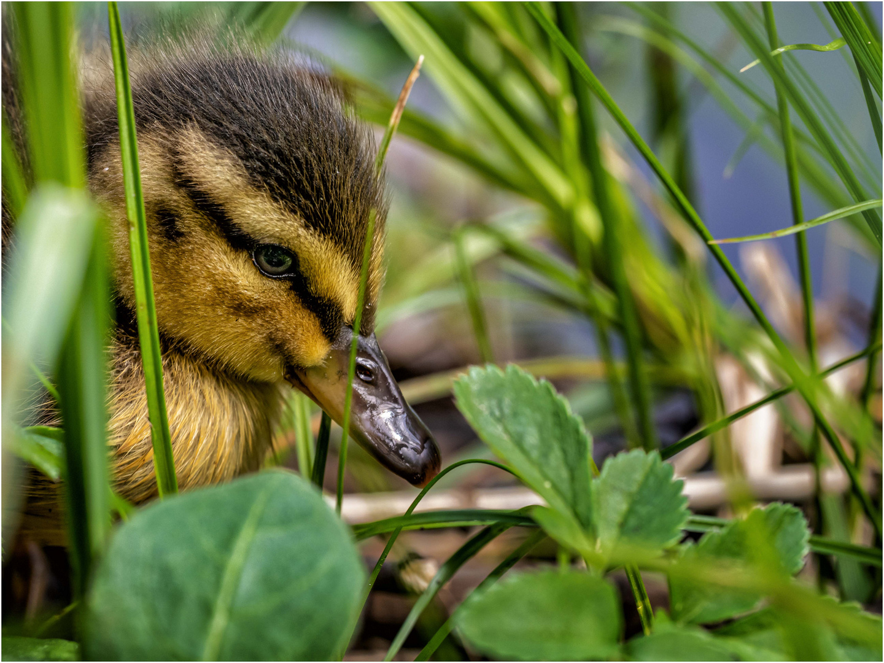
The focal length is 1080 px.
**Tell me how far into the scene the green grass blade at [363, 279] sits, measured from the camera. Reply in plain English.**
It's roughly 13.4 centimeters from the lens.

